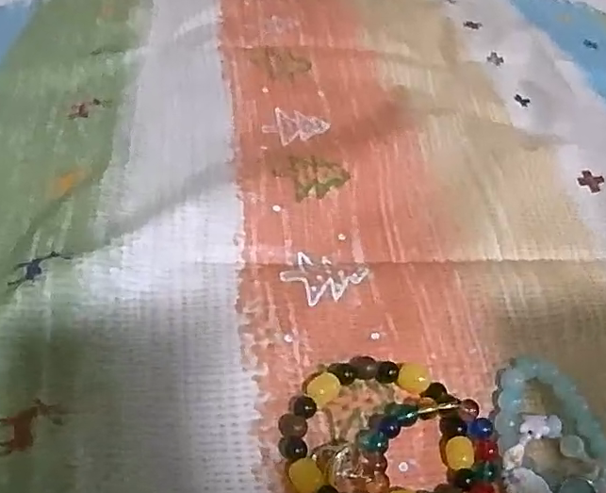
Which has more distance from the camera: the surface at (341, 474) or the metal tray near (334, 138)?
metal tray not found
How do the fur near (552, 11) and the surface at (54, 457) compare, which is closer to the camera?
no fur visible
